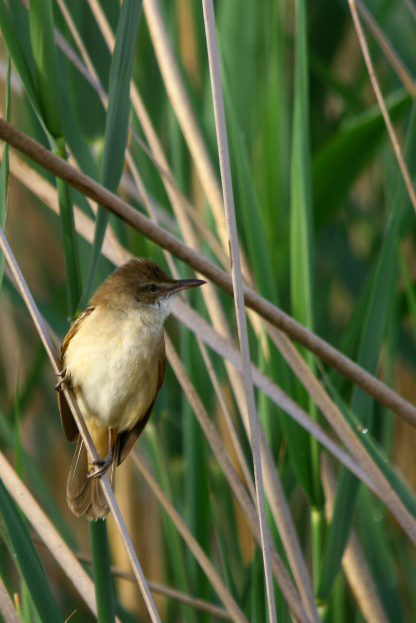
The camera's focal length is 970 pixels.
Let's figure out how wide the small brown bird at pixel (115, 371) is. Answer: I'd put it at 6.9 cm.
What width must the gripper clear to close on the dry reed stem at pixel (237, 287)? Answer: Around 0.5 cm across.
Give the 3D distance separating the dry reed stem at pixel (237, 287) and the small brown bird at pixel (115, 371). Answer: Estimated: 14.3 cm.
Find which of the small brown bird at pixel (115, 371) and the dry reed stem at pixel (237, 287) lies farther from the camera. Answer: The more distant is the small brown bird.
